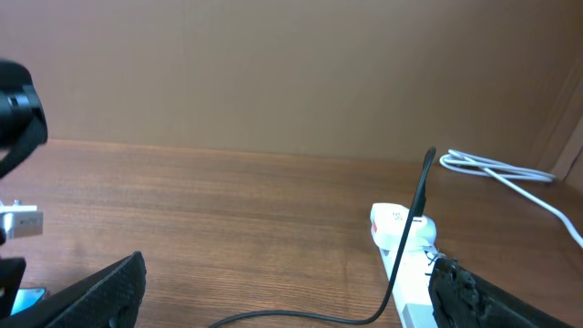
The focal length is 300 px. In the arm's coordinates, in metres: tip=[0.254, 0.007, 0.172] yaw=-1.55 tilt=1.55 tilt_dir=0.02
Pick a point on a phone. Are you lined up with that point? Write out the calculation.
Phone: pixel (29, 295)
Where the gripper would land if it went straight down: below the picture
Offset right in the picture ~ -0.238 m
Offset up in the picture ~ 0.126 m
Picture right, in the arm's axes = (cos(yaw), sin(yaw)) = (cos(-1.55), sin(-1.55)) = (0.021, -1.000)
Picture up, in the arm's axes = (-sin(yaw), cos(yaw)) = (1.000, 0.021)
Move = offset right * picture right + offset up * picture up = -0.238 * (0.021, -1.000) + 0.126 * (1.000, 0.021) = (0.121, 0.241) m
New position = tip + move = (0.254, 0.007) + (0.121, 0.241) = (0.375, 0.248) m
Length of the move = sqrt(0.121**2 + 0.241**2) = 0.270 m
Lined up (within 0.02 m)? 0.270 >= 0.02, so no
